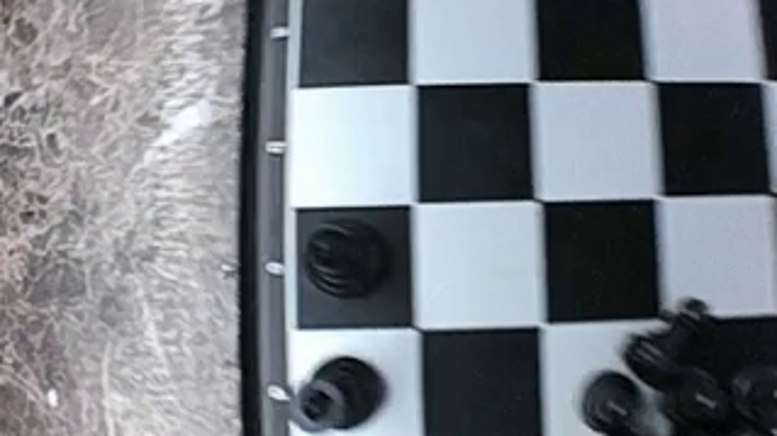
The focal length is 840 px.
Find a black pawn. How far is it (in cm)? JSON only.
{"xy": [347, 388], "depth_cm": 19.7}
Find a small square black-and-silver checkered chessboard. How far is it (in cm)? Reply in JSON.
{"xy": [573, 125], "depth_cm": 21.7}
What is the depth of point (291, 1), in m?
0.218
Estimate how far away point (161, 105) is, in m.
0.228
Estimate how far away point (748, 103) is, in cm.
22.0
